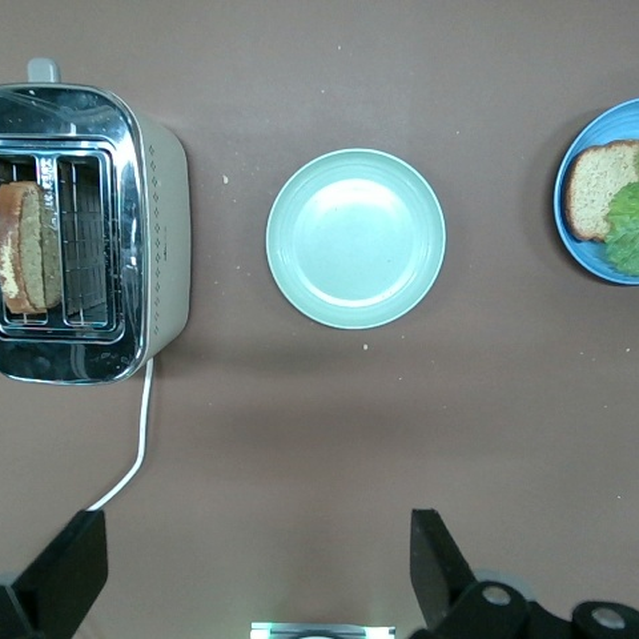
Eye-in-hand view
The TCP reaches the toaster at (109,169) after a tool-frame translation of 136 mm to the left, 164 mm up and 260 mm forward.
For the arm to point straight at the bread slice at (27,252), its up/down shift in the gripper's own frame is 98 mm up.
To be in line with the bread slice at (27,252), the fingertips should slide 193 mm to the left.
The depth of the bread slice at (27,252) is 392 mm.
